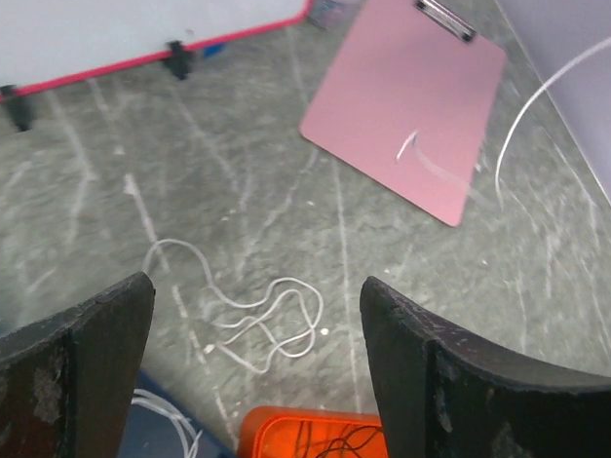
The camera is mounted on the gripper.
The camera sees point (385, 403) at a depth of 11.7 centimetres.
The distance from the camera to point (19, 291) comes out to 32.0 centimetres.
Along the camera's viewing axis, point (82, 60) is 35.3 centimetres out.
Looking through the camera, point (290, 400) is about 38.0 centimetres away.
Point (492, 162) has a depth from the camera of 56.1 centimetres.
